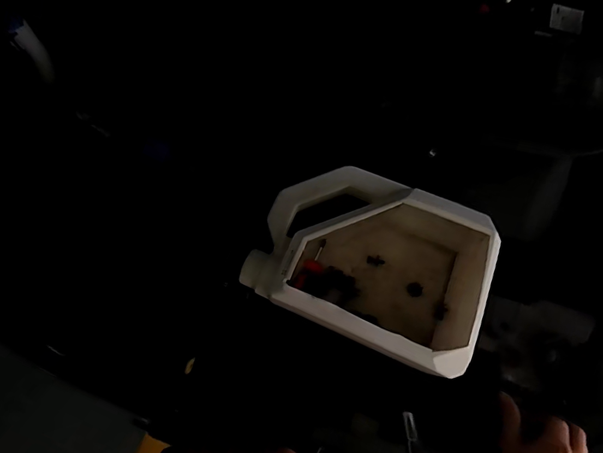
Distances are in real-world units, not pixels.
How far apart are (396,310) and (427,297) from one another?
0.148 feet

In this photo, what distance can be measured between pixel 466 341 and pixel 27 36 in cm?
94.9

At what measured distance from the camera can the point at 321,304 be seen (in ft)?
1.354

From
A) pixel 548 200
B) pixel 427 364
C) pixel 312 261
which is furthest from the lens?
pixel 548 200

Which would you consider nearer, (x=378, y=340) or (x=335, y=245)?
(x=378, y=340)

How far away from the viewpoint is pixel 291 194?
1.597ft

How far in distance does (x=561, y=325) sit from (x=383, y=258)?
24.9cm

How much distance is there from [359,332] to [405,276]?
0.500 ft

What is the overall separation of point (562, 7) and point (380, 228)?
0.619 meters

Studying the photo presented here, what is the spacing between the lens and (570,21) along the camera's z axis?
0.734m

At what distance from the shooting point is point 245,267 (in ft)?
1.502

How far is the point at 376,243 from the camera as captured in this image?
0.544m

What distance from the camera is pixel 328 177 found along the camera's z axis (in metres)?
0.503

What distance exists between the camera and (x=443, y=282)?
527 mm

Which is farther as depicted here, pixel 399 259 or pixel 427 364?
pixel 399 259

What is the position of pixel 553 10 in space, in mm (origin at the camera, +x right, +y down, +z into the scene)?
(497, -425, 739)

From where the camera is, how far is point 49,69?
0.817 metres

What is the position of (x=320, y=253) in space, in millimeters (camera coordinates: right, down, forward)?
(28, 39, 531)

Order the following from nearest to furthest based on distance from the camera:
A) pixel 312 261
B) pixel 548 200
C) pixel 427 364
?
pixel 427 364
pixel 312 261
pixel 548 200

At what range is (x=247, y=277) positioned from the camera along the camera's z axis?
458 mm

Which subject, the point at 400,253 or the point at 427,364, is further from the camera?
the point at 400,253

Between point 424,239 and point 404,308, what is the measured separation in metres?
0.102

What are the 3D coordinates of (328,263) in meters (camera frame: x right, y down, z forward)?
(0.039, 0.053, 0.531)
